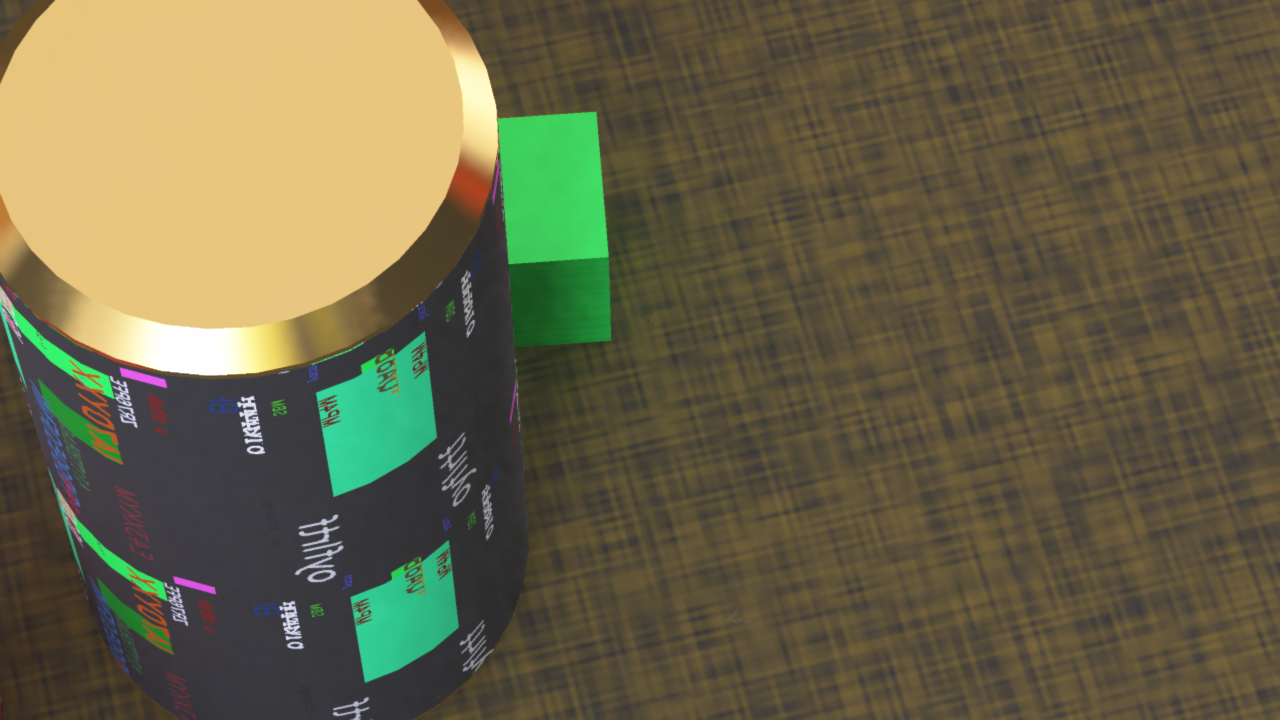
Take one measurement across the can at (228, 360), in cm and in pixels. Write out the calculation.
Actual size ≈ 6.7 cm
Opposite edges: (15, 360), (515, 360)
Apparent size = 515 − 15 = 500 px
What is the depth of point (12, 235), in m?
0.48
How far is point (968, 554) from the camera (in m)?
0.59
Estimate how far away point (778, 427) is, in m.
0.60
